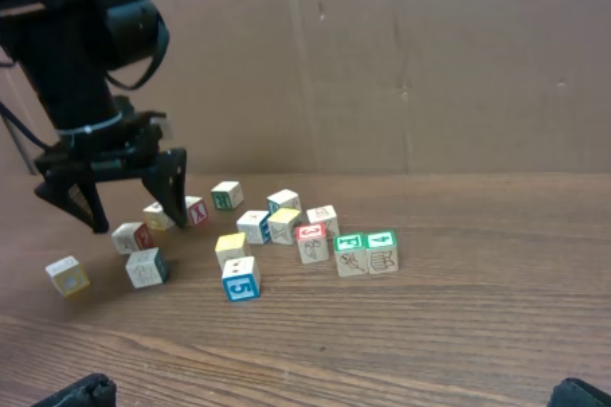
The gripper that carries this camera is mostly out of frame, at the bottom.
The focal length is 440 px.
lateral delta fingertips to the green-faced cube located at (382, 247)
(Unit: m) Answer: right by 0.034
The gripper must shift which way to line up with the pale picture cube located at (147, 263), left or right? Answer: left
Looking at this photo, what's the depth of the green-faced cube located at (382, 247) in m? Answer: 0.420
how far forward must the claw go to be level with the pale picture cube located at (147, 263)
(Unit: m) Answer: 0.334
